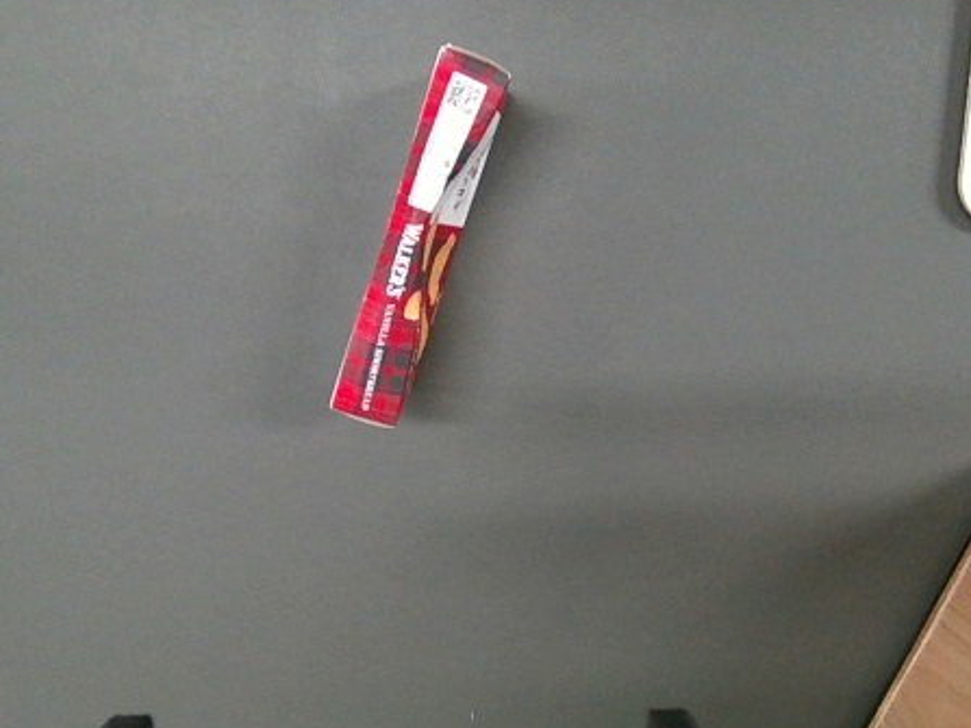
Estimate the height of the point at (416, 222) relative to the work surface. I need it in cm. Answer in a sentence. Its height is 8.9cm.
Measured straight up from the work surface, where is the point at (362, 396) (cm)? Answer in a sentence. It's 7.6cm up.
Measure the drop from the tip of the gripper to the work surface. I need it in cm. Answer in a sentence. I'd estimate 44.6cm.
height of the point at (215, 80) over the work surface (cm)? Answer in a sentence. It's 0.0cm up.
